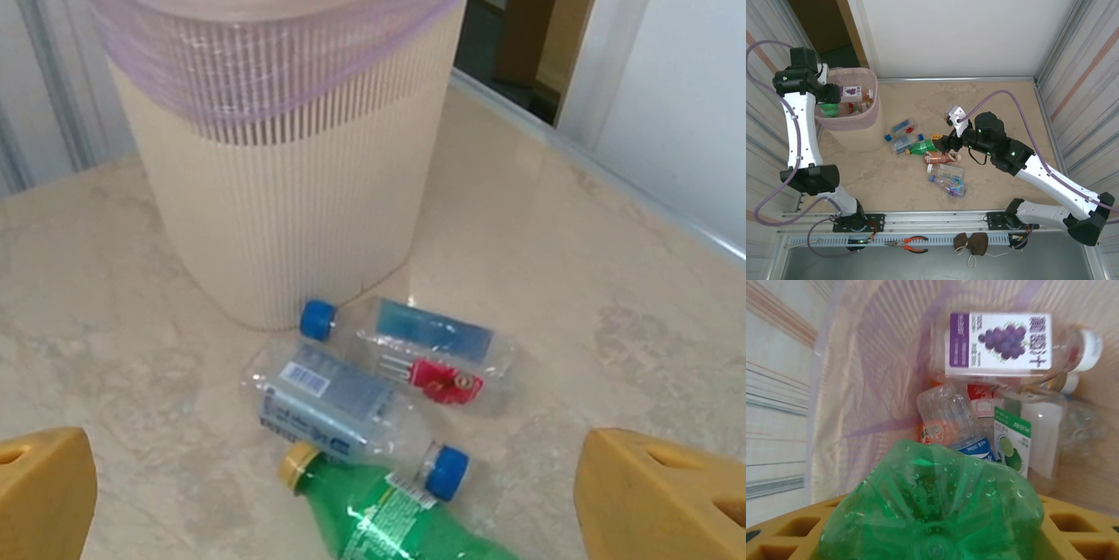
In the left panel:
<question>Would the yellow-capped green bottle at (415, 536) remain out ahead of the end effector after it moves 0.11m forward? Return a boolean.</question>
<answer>true</answer>
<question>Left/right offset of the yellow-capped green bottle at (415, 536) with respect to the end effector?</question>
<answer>Just about 4.5cm right.</answer>
